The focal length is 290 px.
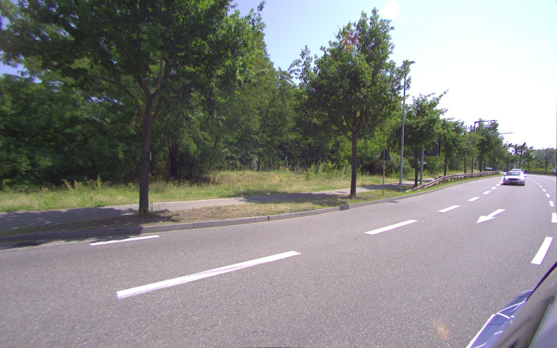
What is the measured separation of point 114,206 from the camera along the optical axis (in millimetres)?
10496

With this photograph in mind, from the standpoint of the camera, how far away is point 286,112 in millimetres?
26744

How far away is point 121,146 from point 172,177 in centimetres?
455

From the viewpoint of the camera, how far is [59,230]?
6974 millimetres

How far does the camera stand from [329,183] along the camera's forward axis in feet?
73.4

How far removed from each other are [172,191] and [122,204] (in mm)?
2722

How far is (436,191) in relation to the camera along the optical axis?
69.5 feet

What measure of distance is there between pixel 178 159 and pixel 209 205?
1017cm

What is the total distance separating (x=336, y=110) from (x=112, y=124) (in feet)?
38.5

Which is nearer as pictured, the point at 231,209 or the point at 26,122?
the point at 231,209

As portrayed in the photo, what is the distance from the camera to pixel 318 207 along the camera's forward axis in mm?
11460

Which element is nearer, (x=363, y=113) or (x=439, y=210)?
(x=439, y=210)

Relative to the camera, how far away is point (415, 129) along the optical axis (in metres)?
21.5

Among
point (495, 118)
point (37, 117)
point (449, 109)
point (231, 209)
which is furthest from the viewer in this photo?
point (495, 118)

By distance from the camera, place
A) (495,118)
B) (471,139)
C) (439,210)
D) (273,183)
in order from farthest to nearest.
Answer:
(495,118) → (471,139) → (273,183) → (439,210)

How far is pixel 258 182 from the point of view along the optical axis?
19.8 metres

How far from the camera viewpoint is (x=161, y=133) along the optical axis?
17.4 metres

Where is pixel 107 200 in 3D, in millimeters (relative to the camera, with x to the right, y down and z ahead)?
(-6502, 1108, 11200)

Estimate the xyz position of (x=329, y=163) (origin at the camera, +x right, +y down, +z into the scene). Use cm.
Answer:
(534, -63, 2812)

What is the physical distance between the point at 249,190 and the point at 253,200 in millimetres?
3123

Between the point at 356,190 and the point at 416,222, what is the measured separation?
9.98 m

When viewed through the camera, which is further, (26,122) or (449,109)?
(449,109)

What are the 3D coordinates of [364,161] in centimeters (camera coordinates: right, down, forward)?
(1061, -100, 3397)
